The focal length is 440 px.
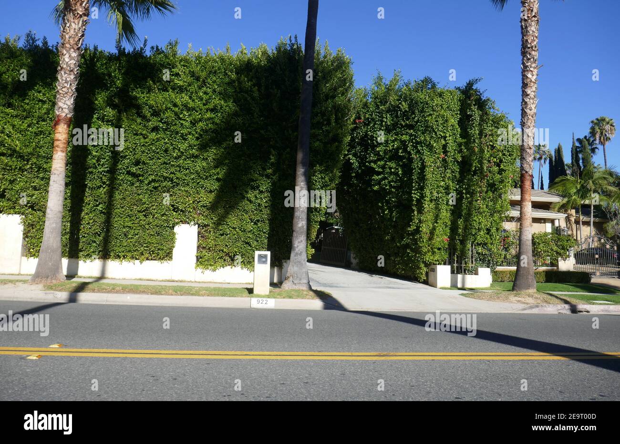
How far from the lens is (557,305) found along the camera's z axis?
38.0ft

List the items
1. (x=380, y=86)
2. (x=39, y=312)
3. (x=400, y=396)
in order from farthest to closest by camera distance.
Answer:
(x=380, y=86), (x=39, y=312), (x=400, y=396)

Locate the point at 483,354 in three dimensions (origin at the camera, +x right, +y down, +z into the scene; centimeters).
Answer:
(230, 176, 584)

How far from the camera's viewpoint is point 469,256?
16094 mm

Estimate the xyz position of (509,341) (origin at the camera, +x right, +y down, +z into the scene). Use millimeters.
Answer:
(3058, 1834, 6754)

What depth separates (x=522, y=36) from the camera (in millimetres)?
13266

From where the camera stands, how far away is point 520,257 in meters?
13.0

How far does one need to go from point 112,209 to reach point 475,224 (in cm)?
1255

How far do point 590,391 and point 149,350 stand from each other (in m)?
4.93

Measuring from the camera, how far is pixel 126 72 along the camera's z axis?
14.1 meters

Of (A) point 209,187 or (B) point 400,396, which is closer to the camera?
(B) point 400,396

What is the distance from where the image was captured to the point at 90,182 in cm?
1403

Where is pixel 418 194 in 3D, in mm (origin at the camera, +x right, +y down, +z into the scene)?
(3793, -971, 15477)

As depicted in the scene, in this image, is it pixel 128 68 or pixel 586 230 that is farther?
pixel 586 230

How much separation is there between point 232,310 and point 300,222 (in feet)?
12.8

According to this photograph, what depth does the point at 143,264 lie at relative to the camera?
1414 cm

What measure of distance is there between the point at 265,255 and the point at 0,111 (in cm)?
987

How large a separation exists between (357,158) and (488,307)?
27.2 feet

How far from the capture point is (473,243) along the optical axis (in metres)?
16.2

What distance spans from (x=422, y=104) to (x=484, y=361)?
39.6ft

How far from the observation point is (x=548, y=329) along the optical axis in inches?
319

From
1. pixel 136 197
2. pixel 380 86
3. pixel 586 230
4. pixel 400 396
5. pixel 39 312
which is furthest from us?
pixel 586 230

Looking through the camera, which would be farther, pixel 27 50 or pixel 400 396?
pixel 27 50
